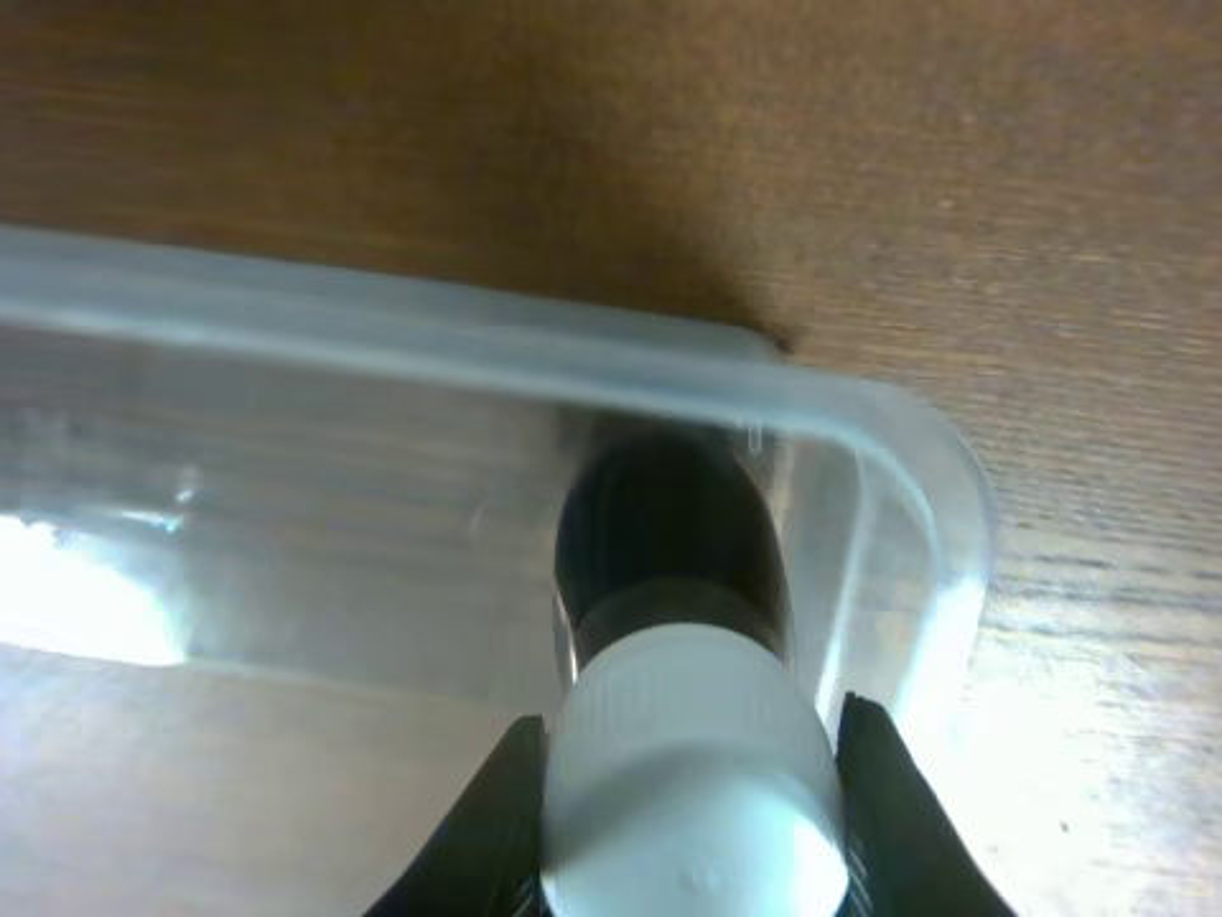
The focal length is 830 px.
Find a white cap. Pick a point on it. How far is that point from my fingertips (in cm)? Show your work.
Where the fingertips would meet: pixel (642, 759), depth ≈ 9.5 cm
White cap: pixel (693, 806), depth ≈ 6.8 cm
Ahead = object depth − fingertip depth = 6.8 − 9.5 = -2.7 cm
Right of the fingertips ≈ 0.4 cm
Down from the fingertips ≈ -0.6 cm
Total distance = √(ahead² + right² + down²) = √((-2.7)² + 0.4² + (-0.6)²) = 2.8 cm
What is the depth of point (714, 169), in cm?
18.3
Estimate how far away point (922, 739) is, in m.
0.225
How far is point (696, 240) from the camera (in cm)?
18.8
